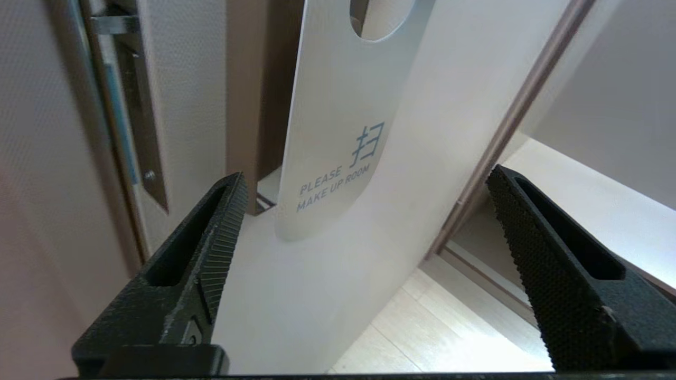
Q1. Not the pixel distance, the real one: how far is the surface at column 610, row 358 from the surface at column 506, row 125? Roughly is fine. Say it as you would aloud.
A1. ninety-eight centimetres

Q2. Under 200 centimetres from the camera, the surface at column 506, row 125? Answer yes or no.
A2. yes

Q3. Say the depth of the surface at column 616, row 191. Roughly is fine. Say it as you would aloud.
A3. one hundred eight centimetres

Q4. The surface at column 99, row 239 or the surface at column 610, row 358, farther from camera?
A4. the surface at column 99, row 239

